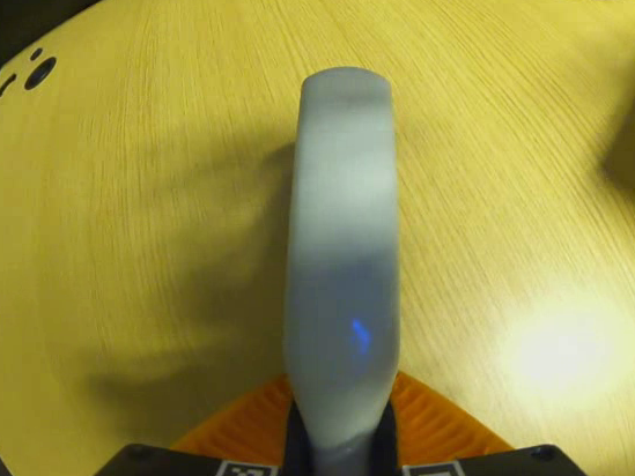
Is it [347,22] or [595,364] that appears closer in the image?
[595,364]

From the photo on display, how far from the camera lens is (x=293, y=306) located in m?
0.097

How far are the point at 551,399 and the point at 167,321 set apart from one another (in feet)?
0.665

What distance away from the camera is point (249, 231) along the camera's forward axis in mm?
188

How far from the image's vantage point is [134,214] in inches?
8.11

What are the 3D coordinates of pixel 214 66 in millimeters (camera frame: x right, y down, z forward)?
(-72, -130, 219)

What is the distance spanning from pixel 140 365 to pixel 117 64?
265 millimetres

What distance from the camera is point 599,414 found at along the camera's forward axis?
0.129m

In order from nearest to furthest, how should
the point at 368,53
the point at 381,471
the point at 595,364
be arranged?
1. the point at 381,471
2. the point at 595,364
3. the point at 368,53

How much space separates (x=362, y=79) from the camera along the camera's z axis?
0.118 metres

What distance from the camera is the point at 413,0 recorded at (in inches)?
8.00

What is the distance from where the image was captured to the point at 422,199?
175 mm

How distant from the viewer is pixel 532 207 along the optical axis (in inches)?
6.42

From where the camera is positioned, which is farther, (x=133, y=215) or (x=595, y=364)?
(x=133, y=215)

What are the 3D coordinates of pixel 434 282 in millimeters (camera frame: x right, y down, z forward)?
(54, 24, 165)

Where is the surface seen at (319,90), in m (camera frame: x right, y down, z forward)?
(0.000, -0.057, 0.117)

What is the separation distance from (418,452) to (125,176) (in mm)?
229

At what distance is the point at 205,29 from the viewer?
0.762 ft

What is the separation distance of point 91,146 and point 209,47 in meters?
0.120

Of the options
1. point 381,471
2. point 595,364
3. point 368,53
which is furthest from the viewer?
point 368,53

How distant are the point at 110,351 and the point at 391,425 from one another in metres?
0.174

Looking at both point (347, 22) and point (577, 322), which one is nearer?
point (577, 322)

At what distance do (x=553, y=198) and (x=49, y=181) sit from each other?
34.3cm
